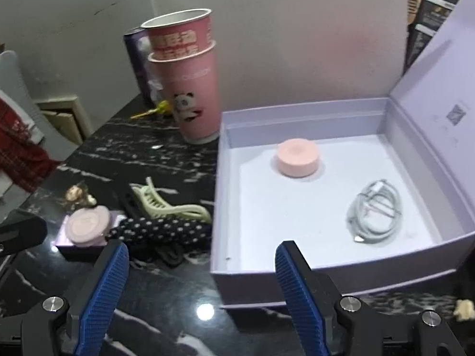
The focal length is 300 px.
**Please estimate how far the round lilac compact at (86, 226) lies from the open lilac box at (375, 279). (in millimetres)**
280

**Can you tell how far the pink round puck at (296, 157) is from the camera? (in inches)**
12.5

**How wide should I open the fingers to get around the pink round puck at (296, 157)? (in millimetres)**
51

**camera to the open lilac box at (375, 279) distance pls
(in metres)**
0.187

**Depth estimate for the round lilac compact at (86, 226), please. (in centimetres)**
29.4

